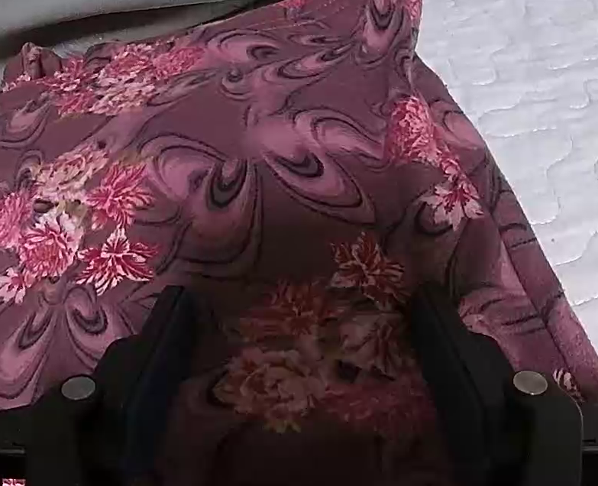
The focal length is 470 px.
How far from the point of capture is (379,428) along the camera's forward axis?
99 mm

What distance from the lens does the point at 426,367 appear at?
0.098 m

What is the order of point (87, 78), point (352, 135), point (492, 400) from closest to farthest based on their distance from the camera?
point (492, 400)
point (352, 135)
point (87, 78)

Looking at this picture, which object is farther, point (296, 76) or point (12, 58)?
point (12, 58)

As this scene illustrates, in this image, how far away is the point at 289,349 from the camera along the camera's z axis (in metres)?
0.113

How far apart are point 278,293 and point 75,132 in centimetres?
10.5

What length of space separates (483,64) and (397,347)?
0.126 meters

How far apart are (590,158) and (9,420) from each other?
6.83 inches

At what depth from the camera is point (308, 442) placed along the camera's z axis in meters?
0.100

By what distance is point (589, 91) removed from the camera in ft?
0.480

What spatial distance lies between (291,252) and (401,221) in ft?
0.098

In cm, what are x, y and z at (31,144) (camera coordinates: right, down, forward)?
(-10.8, -3.6, 16.4)

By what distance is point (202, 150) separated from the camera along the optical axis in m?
0.140

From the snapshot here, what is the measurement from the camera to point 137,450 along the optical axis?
74 millimetres

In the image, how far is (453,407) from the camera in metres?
0.082

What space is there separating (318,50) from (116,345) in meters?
0.123

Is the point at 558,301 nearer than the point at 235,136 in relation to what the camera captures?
Yes

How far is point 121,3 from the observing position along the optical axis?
0.219 meters

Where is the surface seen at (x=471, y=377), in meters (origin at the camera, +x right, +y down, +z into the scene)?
(0.031, 0.026, 0.080)

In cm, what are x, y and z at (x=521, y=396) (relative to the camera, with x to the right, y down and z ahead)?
(3.8, 2.8, 7.2)

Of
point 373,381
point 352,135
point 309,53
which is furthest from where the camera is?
point 309,53

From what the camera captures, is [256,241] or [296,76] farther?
[296,76]

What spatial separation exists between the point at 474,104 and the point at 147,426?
0.149 metres
